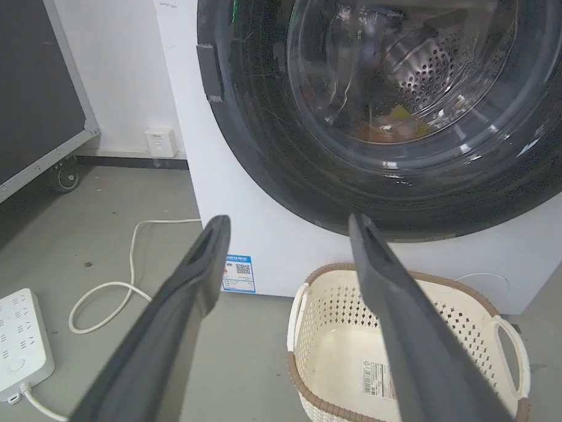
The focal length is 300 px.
Input: Is it more than 20 cm from the camera to the washing machine door at x=265, y=169? Answer in JSON.
Output: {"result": true}
Input: Distance of the spot at x=170, y=52 from the lens, in centimeters? Answer in JSON.
Output: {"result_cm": 36.8}
Input: Find the distance between the spot at x=28, y=372 and the camera. [centimeters] Answer in JSON.
Output: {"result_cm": 53.6}
Input: If I drew a straight line from the washing machine door at x=265, y=169 to the spot at x=528, y=338, how long would it be, in centimeters? Answer in JSON.
Output: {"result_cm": 61.3}
